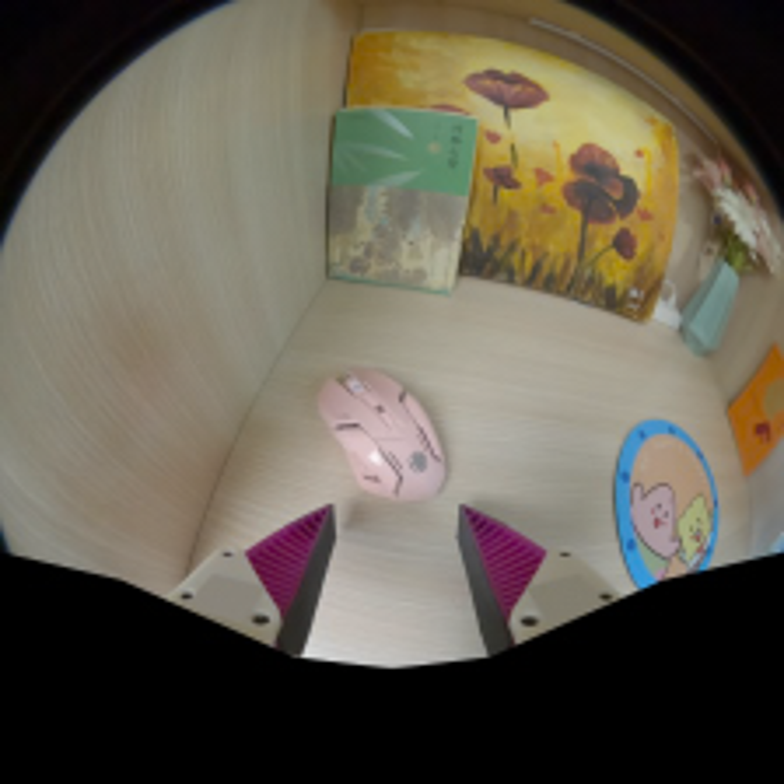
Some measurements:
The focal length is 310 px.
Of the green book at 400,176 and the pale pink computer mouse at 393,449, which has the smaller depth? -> pale pink computer mouse
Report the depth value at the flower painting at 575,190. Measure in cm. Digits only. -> 27.4
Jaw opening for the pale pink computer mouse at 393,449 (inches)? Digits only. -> 2.4
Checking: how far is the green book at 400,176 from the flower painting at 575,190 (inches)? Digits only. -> 9.0
